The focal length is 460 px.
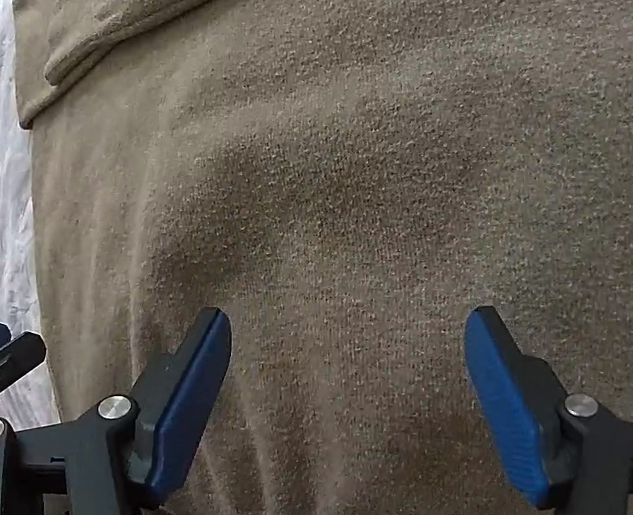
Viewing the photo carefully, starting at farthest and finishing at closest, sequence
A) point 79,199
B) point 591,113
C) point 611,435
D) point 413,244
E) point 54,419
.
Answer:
point 54,419 > point 79,199 > point 413,244 > point 591,113 > point 611,435

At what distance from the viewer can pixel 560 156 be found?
127 mm

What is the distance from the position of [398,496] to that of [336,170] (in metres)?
0.133

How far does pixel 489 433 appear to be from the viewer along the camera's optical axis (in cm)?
14.7

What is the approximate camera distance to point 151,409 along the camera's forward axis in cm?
8.0

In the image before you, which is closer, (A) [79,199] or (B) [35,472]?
(B) [35,472]

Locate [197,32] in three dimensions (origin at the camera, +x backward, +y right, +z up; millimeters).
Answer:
(-208, -62, 112)

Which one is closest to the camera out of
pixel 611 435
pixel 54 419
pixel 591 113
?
pixel 611 435

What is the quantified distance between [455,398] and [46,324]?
32.2cm

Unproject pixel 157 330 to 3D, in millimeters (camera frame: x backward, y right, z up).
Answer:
(-223, -81, -38)

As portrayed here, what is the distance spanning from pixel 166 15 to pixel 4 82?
0.927 ft

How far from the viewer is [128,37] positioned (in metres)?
0.236

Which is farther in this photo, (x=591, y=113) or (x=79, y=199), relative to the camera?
(x=79, y=199)

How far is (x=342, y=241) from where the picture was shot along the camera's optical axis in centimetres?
17.0

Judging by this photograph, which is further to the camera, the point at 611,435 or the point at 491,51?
the point at 491,51

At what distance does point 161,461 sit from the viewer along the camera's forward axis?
0.071m

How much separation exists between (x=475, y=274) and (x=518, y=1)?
96mm

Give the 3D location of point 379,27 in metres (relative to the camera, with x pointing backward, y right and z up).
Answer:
(-0.156, 0.023, 0.086)

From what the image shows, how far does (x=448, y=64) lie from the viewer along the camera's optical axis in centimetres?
14.4

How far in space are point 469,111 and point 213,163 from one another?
4.50 inches

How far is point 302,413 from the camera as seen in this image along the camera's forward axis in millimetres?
187

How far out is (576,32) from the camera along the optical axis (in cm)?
11.9

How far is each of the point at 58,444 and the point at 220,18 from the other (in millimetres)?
198
